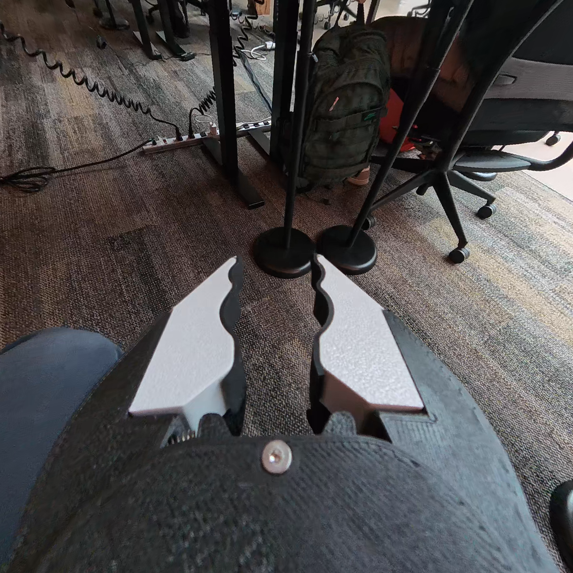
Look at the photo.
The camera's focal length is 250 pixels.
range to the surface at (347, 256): 98 centimetres
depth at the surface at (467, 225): 120 centimetres
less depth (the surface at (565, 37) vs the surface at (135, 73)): the surface at (565, 37)
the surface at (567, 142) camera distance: 174 centimetres
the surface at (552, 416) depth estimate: 77 centimetres
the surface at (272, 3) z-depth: 281 centimetres
